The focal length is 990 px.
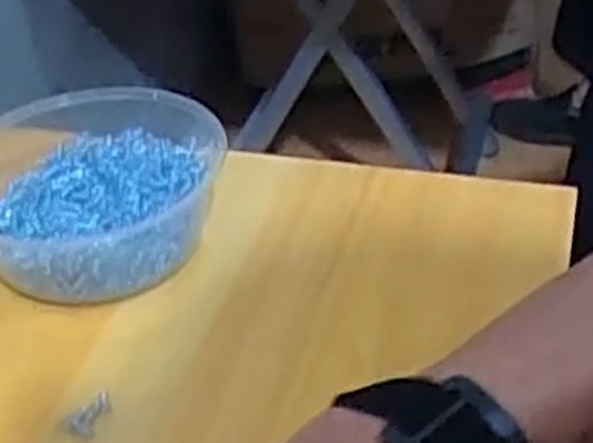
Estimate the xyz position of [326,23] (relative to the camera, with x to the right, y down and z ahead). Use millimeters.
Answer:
(36, -241, 1198)

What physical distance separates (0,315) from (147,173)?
109 millimetres

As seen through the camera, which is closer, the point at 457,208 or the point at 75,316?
the point at 75,316

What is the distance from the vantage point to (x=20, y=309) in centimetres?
49.7

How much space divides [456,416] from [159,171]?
0.27 m

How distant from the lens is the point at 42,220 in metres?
0.52

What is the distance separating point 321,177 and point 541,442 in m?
0.28

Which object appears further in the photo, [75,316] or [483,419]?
[75,316]

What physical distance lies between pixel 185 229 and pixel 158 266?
0.075 feet

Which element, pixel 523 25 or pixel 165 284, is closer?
pixel 165 284

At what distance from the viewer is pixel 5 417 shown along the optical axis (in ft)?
1.42

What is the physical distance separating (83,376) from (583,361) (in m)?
0.23

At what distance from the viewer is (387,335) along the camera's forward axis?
0.48 metres

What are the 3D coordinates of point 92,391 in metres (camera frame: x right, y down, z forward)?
(-0.091, 0.076, 0.444)

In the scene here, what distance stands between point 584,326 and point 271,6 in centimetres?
119.2

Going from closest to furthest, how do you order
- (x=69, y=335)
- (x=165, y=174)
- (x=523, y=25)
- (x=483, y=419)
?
(x=483, y=419) < (x=69, y=335) < (x=165, y=174) < (x=523, y=25)

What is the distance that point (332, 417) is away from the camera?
0.33 metres

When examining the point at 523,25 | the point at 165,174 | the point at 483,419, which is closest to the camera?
the point at 483,419

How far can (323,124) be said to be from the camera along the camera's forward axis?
61.68 inches

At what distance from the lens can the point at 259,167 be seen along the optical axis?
589 mm

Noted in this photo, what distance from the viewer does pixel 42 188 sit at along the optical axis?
1.779ft

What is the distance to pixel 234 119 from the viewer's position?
1654 mm

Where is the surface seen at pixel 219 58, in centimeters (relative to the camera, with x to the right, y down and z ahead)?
(-12.4, -26.2, 157.8)
